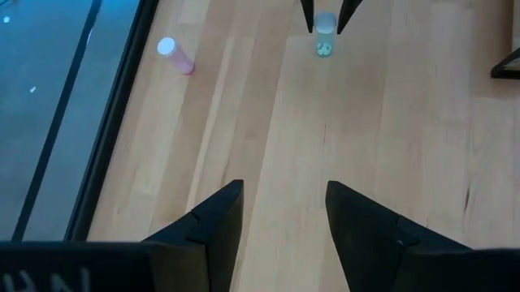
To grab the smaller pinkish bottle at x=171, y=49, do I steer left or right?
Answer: left
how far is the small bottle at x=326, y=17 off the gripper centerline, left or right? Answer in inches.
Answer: right: 2.6 inches
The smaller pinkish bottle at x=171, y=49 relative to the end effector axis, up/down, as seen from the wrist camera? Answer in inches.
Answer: up: 2.4 inches
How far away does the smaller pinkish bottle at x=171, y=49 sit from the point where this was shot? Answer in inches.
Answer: about 13.9 inches
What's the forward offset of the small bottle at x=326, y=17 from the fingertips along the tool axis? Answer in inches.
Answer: about 9.8 inches
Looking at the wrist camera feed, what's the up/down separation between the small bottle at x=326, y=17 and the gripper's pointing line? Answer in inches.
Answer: up: 3.8 inches
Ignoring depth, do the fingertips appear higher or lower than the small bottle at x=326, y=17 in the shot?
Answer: lower
